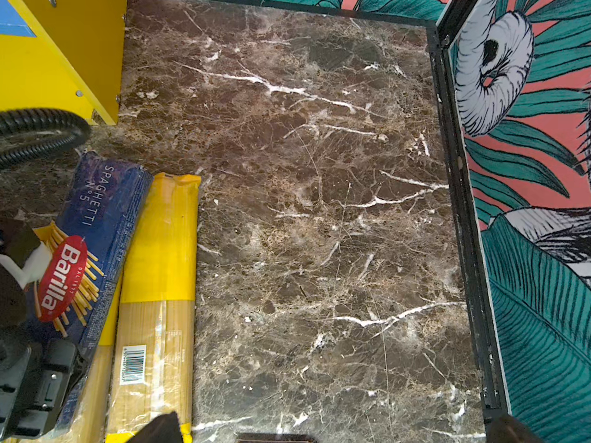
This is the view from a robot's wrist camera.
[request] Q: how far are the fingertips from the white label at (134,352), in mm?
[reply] 341
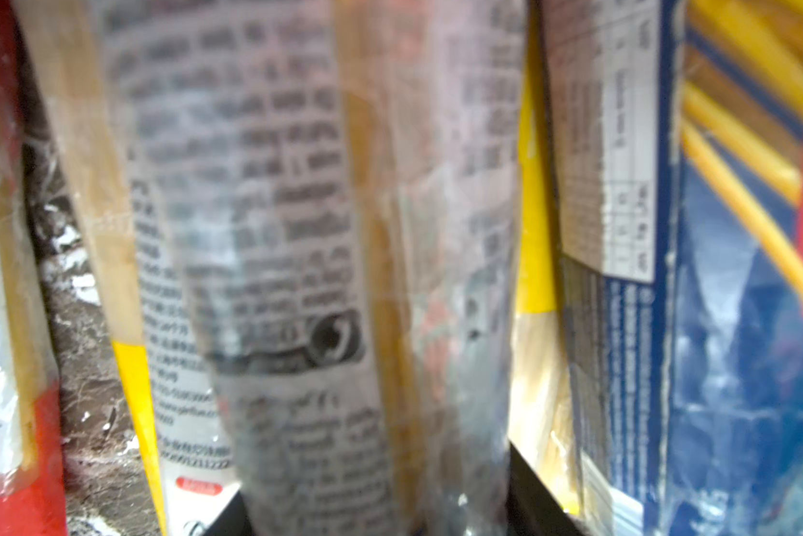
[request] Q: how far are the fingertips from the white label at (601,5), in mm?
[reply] 107
